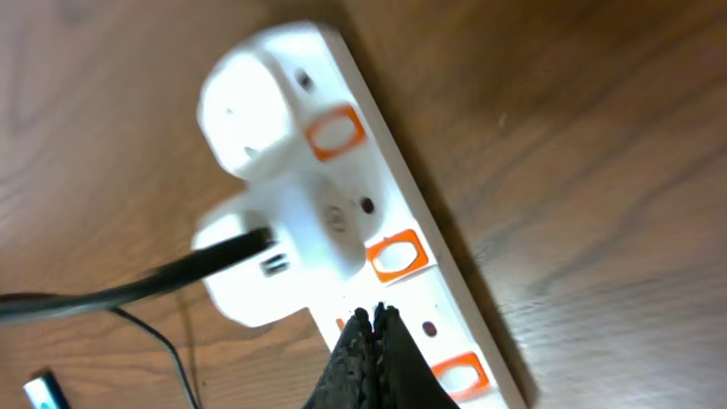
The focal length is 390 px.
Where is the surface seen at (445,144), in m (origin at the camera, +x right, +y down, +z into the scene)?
(0.033, -0.024, 0.156)

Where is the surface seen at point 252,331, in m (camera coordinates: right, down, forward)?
(-0.070, 0.079, 0.239)

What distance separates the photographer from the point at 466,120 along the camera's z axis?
0.150 metres

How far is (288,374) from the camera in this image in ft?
0.765

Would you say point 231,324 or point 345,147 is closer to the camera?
point 345,147

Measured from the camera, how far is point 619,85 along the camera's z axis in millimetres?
125

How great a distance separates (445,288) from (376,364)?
8.6 centimetres

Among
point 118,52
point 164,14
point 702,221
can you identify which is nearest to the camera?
point 702,221

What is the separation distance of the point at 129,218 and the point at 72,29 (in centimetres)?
13.1

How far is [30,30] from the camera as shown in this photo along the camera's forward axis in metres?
0.274

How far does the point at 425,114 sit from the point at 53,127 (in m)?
0.296

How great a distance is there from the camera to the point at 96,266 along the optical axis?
1.026 feet

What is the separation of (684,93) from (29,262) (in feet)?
1.663

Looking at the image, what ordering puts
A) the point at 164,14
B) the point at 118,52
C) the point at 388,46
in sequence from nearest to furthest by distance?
the point at 388,46, the point at 164,14, the point at 118,52

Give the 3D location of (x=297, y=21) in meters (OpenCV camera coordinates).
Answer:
(-0.030, -0.083, 0.174)

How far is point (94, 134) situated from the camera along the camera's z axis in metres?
0.269

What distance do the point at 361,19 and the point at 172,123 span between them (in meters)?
0.136

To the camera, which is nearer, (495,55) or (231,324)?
(495,55)

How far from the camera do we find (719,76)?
4.48 inches

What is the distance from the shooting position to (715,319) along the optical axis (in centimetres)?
12.8

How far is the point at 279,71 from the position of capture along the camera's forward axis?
0.153 m

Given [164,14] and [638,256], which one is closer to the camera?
[638,256]

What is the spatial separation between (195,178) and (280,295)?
128mm
